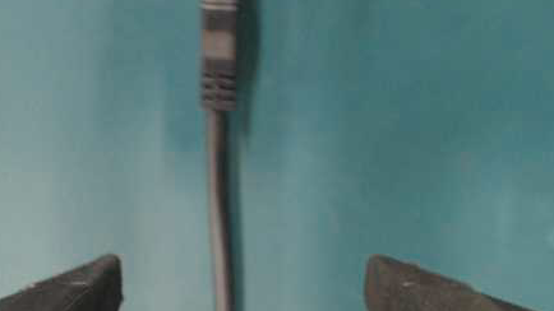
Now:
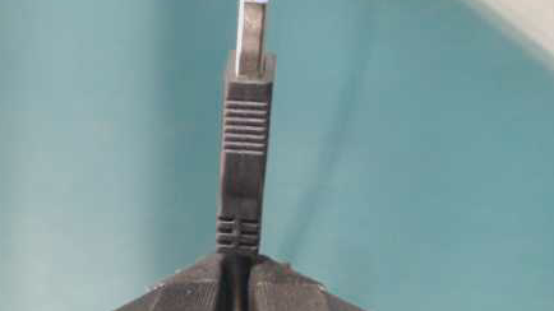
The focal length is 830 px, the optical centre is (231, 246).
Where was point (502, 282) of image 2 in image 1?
out of view
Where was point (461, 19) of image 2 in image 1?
out of view
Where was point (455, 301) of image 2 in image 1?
out of view
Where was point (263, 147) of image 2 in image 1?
moved
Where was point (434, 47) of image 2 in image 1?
out of view
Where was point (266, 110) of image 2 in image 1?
moved
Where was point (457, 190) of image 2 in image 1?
out of view
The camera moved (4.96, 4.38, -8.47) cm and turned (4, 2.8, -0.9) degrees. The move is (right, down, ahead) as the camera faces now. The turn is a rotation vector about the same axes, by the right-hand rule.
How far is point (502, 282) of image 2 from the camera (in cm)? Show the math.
In image 1: out of view, so can't triangulate
Depth ≈ 30.5 cm
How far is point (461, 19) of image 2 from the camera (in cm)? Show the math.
In image 1: out of view, so can't triangulate
Depth ≈ 27.7 cm
